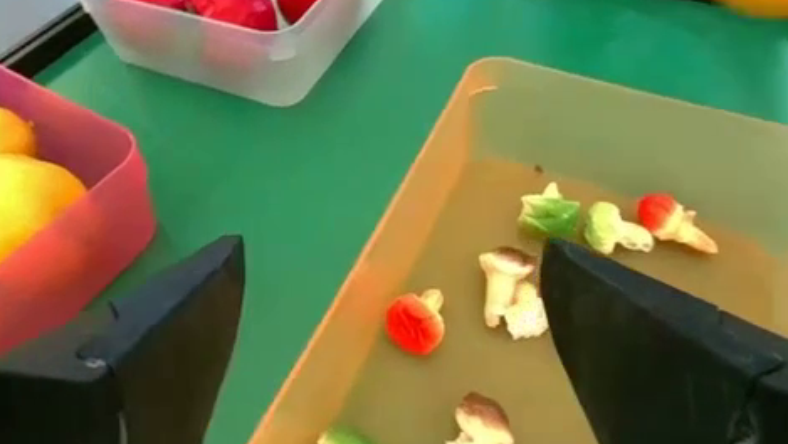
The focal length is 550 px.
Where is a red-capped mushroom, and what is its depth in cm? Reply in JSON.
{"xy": [414, 323], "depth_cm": 24.7}
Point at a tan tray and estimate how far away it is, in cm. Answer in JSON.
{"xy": [538, 125], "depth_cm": 30.9}
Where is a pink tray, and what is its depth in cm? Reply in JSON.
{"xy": [56, 273], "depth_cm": 25.5}
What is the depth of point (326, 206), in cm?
32.5
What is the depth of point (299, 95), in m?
0.385
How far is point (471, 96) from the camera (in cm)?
30.4
